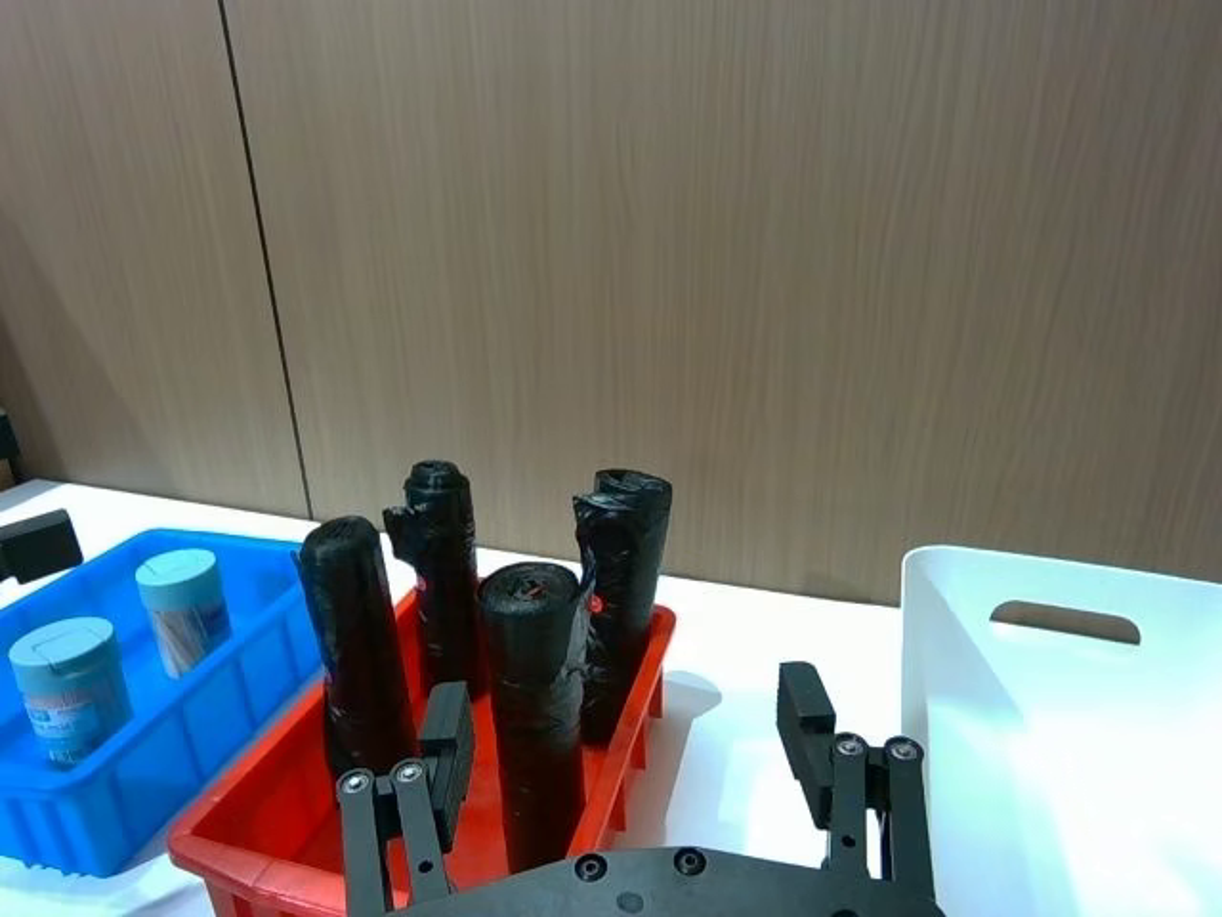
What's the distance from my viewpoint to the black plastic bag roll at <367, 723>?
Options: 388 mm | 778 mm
388 mm
